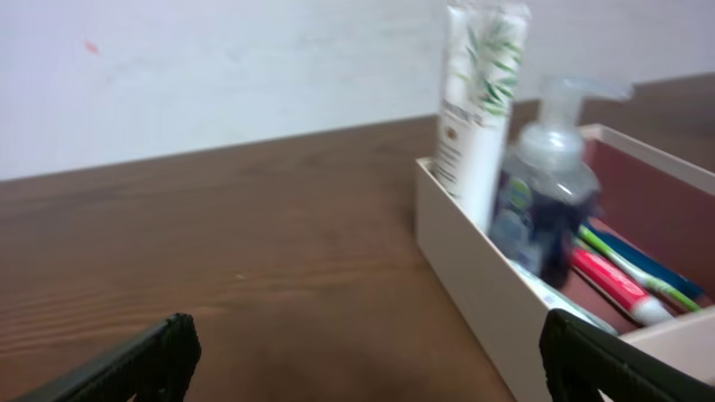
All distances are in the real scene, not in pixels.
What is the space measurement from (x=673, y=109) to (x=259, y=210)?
0.673 m

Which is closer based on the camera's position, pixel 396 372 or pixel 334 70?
pixel 396 372

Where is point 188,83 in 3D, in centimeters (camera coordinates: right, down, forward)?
(-25.1, -17.3, 52.5)

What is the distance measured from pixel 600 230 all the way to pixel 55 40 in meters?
0.677

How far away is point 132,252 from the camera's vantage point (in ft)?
1.249

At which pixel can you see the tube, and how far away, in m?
(475, 102), 0.238 m

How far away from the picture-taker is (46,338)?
0.296 meters

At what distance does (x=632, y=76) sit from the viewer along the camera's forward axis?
691mm

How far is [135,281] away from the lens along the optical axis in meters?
0.344

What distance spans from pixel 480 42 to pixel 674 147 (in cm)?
44.1

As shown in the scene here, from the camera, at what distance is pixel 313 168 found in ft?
1.672

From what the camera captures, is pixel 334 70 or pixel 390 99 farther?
pixel 390 99

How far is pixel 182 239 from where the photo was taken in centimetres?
39.3

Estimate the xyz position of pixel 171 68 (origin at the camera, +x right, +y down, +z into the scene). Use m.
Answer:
(-0.268, -0.189, 0.510)

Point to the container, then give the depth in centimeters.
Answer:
(469, 268), 25.1 centimeters

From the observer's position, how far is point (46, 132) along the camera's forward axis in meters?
0.519

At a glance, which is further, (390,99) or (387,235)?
(390,99)

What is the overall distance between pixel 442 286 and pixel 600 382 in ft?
0.830

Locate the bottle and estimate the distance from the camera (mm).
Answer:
(547, 190), 252 mm

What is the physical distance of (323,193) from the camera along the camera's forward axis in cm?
45.2
